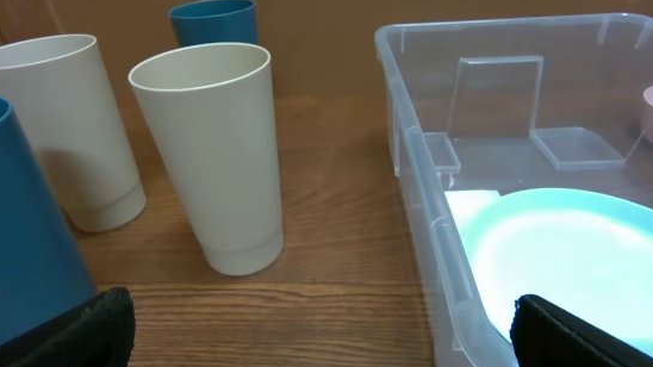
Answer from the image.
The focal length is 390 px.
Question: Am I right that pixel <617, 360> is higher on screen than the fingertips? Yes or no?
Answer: No

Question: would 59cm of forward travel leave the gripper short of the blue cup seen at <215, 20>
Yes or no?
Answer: No

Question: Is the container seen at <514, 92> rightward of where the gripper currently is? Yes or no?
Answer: Yes

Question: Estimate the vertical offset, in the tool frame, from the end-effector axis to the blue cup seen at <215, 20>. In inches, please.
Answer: Up: 1.6in

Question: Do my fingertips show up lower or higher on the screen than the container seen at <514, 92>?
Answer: Lower

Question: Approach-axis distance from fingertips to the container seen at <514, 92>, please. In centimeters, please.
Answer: 35.6cm

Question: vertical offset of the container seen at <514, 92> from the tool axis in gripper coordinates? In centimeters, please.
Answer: Down: 3.8cm

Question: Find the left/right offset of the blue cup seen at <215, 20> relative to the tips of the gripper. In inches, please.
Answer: Left: 4.2in

